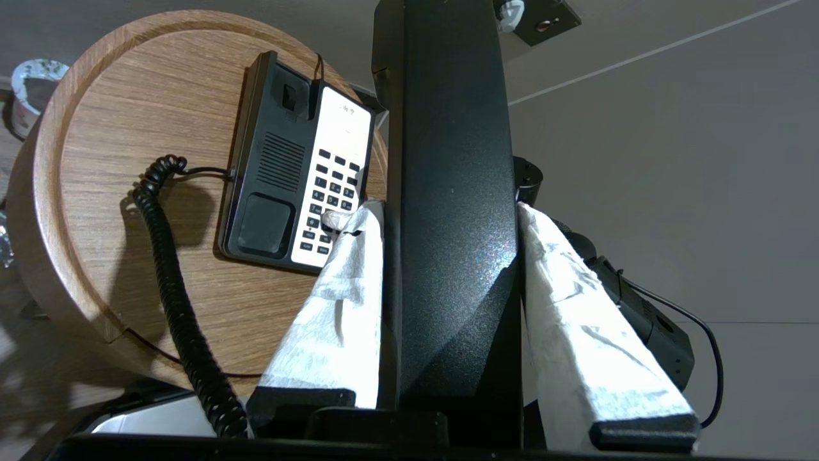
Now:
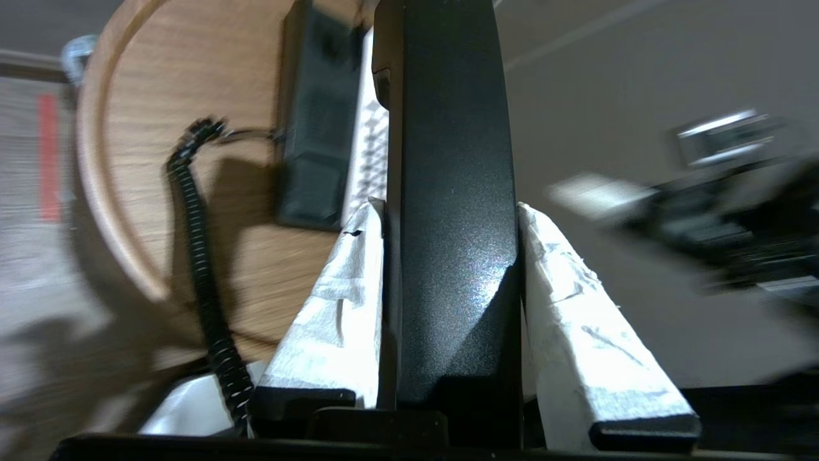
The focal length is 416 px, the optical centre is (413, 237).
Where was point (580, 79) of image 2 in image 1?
[518, 141]
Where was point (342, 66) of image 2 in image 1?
[300, 114]
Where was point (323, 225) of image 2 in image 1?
[269, 260]
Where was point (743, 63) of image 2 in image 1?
[650, 139]
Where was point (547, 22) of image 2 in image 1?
hidden
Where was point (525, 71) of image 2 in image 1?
hidden
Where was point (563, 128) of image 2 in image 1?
hidden
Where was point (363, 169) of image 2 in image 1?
[314, 208]
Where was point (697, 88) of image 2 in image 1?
[615, 157]
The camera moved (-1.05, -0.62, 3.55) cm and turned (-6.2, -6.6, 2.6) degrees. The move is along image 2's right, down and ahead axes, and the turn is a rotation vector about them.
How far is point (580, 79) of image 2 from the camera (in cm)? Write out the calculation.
In image 1: (518, 141)
Lens distortion: small
Corrected for the turn = (518, 141) rotated by (6.2, 6.6, -2.6) degrees = (569, 81)
Parallax in x = 569 − 580 = -11 px
Pixels from centre = 569 − 413 = 156 px
Depth = (focal length × move right − pixels from centre × move ahead) / parallax = (416 × (-1.05) − 156 × 3.55) / (-11) = (-436.8 − 553.8) / (-11) = -990.6 / (-11) = 90.1 cm
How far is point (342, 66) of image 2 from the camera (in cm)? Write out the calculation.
In image 1: (300, 114)
Lens distortion: small
Corrected for the turn = (300, 114) rotated by (6.2, 6.6, -2.6) degrees = (340, 71)
Parallax in y = 71 − 66 = 5 px, too small to triangulate
Estimated depth ≈ 40.9 cm
